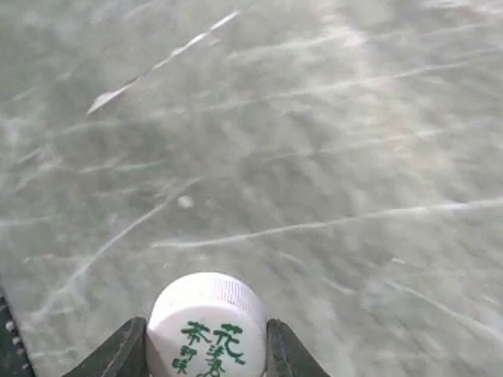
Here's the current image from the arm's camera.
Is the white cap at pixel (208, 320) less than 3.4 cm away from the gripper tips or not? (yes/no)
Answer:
Yes
